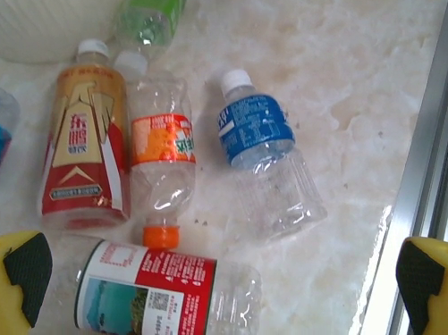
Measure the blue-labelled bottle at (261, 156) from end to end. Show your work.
Real span ≈ 16.0 cm
Endpoints: (233, 71), (288, 234)
Span in the image = sqrt((288 - 233)^2 + (234 - 71)^2) = 172 px
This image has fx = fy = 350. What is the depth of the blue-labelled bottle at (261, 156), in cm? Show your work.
Distance from the camera = focal length * real span / span in the image = 350 * 16.0 / 172 = 32.6 cm
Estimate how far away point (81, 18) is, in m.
0.359
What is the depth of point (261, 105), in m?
0.305
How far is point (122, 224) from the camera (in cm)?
31.6
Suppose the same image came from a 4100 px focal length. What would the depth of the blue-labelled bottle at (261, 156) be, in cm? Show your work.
Distance from the camera = focal length * real span / span in the image = 4100 * 16.0 / 172 = 381.4 cm
